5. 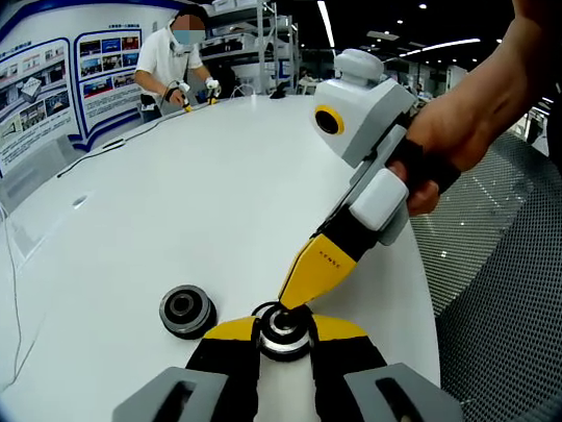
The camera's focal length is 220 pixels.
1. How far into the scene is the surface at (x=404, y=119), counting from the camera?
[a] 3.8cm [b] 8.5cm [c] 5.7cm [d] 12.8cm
d
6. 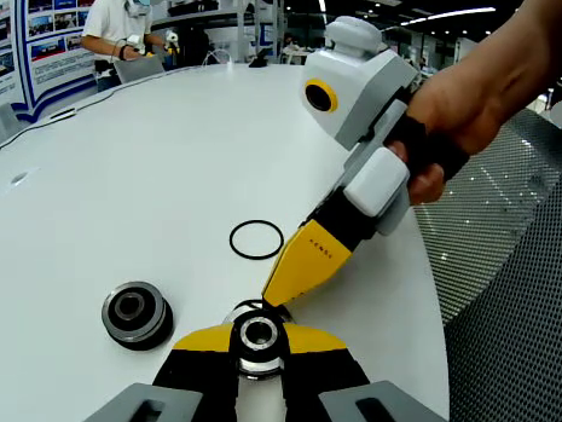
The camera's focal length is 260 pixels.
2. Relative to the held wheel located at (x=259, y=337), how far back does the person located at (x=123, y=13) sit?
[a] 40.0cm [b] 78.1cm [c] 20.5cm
b
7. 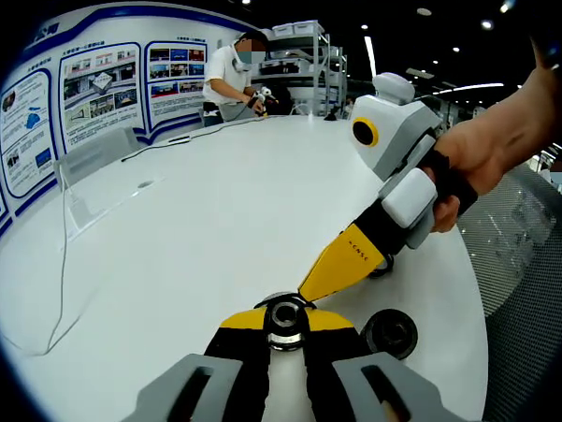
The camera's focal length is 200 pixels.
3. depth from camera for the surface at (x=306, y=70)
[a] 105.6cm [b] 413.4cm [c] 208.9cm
c
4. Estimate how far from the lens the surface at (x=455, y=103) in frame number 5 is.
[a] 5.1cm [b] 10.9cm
b
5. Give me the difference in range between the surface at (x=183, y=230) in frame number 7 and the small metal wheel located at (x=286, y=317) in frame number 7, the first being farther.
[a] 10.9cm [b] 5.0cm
a
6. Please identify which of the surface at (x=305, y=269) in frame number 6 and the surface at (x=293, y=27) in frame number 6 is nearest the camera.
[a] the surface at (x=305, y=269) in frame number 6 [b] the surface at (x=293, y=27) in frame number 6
a
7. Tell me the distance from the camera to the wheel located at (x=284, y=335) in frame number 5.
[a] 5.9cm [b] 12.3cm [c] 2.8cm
b
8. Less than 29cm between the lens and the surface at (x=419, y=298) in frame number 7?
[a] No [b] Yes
b
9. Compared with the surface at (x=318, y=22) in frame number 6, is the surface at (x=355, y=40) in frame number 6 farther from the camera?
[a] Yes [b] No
b
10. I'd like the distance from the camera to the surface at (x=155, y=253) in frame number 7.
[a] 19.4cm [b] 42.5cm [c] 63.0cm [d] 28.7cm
a
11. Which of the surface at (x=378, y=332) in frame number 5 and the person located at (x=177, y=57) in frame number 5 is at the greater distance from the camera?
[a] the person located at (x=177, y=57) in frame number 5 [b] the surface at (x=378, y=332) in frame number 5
a
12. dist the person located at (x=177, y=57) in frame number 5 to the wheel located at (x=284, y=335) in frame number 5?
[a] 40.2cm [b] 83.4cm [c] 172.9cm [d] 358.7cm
c
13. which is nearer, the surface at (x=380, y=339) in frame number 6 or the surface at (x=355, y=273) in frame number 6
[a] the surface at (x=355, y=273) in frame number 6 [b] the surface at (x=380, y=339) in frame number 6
b
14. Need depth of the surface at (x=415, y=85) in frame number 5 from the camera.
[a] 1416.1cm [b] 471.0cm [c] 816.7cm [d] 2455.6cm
b
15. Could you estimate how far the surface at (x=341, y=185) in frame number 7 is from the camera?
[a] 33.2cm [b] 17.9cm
a
